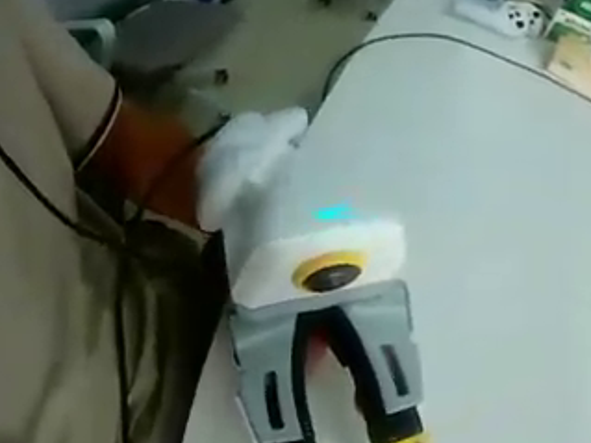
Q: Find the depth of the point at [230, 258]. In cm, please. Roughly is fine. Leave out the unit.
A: 16
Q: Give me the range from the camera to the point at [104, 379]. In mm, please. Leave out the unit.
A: 237
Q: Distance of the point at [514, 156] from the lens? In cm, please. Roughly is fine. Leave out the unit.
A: 37
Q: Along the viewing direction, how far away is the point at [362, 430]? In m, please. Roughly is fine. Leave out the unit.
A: 0.22
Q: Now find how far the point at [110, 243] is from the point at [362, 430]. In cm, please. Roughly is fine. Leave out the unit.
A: 25
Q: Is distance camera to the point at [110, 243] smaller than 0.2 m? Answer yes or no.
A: no
